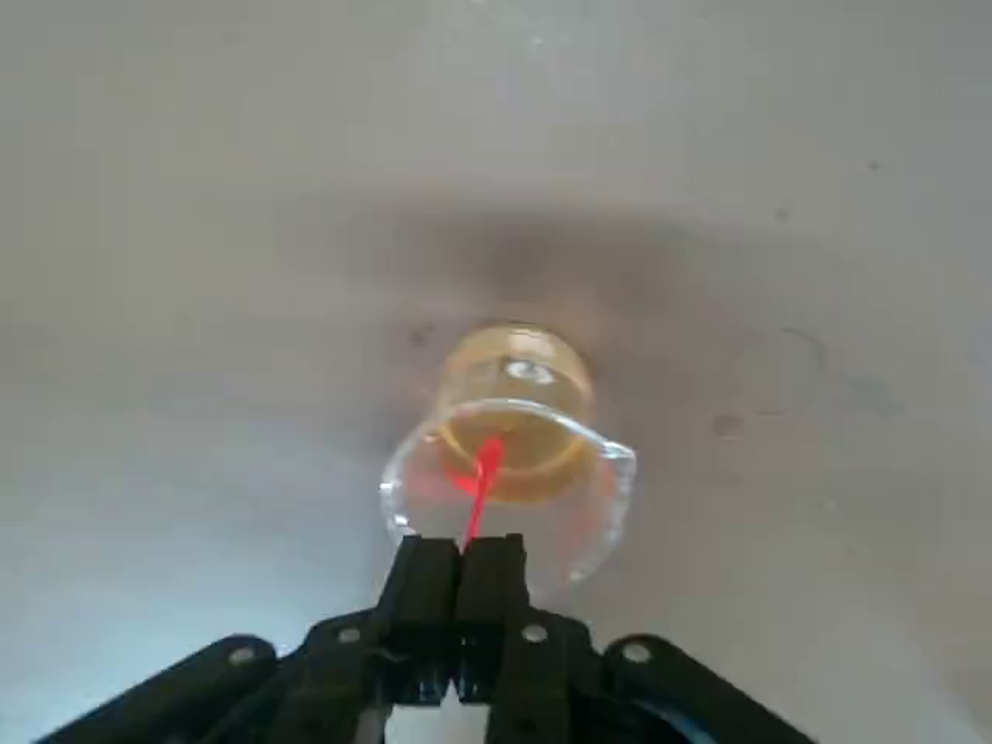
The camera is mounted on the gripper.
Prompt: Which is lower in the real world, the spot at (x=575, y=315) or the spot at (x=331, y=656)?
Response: The spot at (x=575, y=315)

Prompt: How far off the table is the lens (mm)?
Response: 259 mm

